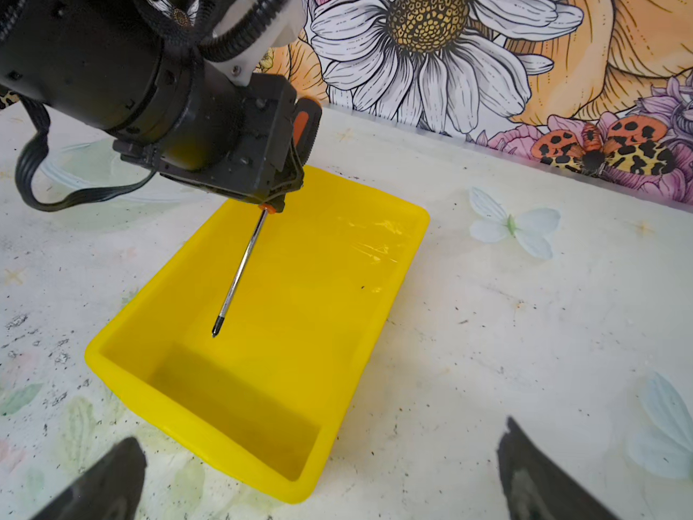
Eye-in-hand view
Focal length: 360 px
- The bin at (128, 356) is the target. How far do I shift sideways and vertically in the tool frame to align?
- left 146 mm / down 107 mm
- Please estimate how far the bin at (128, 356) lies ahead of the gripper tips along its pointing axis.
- 152 mm
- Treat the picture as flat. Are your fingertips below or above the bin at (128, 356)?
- below
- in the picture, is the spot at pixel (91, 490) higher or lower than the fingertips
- lower
